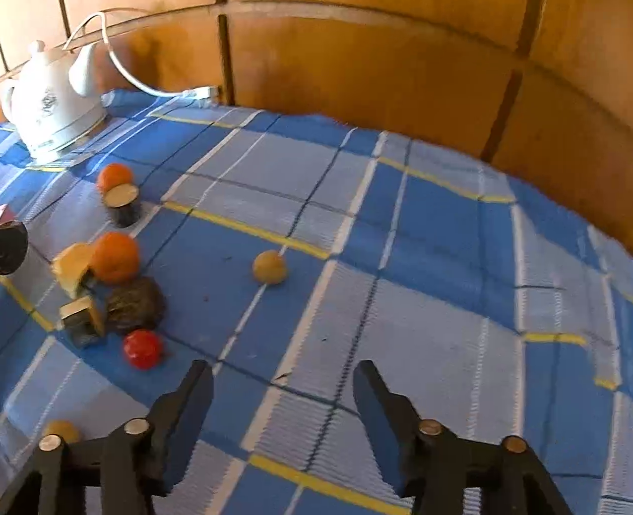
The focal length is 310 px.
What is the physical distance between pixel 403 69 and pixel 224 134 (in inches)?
9.43

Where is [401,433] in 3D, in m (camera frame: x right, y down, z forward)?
(0.025, 0.048, 0.074)

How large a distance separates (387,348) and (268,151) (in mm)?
242

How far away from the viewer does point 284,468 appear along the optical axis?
0.462ft

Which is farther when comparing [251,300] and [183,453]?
[251,300]

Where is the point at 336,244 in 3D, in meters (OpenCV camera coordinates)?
(0.016, -0.010, 0.248)

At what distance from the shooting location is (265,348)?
0.623 feet

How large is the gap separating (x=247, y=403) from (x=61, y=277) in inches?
6.76

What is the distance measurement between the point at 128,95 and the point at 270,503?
62.9cm

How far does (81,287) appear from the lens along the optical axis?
20.0 cm

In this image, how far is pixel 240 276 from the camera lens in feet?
0.733

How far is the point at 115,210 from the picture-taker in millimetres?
229

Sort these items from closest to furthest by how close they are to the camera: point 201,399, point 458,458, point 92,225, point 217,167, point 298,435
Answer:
point 458,458
point 201,399
point 298,435
point 92,225
point 217,167

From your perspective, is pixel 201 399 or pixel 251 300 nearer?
pixel 201 399

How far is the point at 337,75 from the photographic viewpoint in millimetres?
360

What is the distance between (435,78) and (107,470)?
43.5 cm

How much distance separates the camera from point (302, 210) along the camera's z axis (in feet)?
0.887

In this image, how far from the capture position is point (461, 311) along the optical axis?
219 millimetres

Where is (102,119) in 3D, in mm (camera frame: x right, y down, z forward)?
(-329, -231, 370)

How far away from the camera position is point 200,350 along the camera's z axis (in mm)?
184

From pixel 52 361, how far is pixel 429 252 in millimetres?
314

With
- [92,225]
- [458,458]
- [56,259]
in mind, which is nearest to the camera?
[458,458]

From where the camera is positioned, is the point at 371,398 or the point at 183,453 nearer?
the point at 183,453
